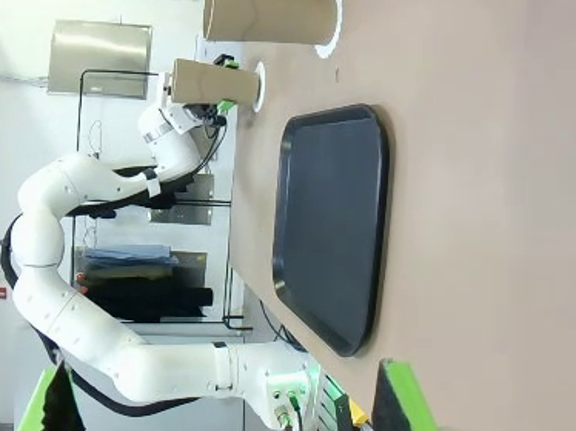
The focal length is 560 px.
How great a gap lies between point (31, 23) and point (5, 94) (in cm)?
62.0

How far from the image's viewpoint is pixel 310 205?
732 mm

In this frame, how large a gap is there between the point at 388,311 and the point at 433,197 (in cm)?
12.5

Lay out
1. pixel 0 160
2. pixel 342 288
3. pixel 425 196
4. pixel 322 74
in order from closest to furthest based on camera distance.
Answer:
1. pixel 425 196
2. pixel 342 288
3. pixel 322 74
4. pixel 0 160

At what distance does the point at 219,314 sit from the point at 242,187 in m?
3.473

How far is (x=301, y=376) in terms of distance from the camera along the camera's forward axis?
106.0 centimetres

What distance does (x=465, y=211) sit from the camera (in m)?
0.407

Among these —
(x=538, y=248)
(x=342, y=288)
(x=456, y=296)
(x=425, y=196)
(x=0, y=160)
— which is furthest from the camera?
(x=0, y=160)

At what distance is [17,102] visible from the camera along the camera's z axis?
395.3 cm

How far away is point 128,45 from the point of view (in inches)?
164.81

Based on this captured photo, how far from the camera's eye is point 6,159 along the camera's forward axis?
3940mm

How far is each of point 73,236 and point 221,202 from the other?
121.2 centimetres

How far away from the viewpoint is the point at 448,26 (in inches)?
16.90

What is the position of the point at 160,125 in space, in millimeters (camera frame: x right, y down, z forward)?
(-269, -194, 1161)

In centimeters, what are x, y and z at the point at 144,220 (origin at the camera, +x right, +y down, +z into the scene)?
(-113.0, 4.2, 429.6)

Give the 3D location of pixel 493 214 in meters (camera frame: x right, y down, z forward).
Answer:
(0.145, -0.001, 0.375)

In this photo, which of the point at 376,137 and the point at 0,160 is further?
the point at 0,160

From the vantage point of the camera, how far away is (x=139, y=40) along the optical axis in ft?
13.814

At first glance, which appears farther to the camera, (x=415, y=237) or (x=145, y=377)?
(x=145, y=377)

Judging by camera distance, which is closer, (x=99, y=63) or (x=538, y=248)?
(x=538, y=248)

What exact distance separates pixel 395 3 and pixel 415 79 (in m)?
0.095

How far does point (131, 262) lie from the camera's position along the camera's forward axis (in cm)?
408.6

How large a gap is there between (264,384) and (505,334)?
764 mm
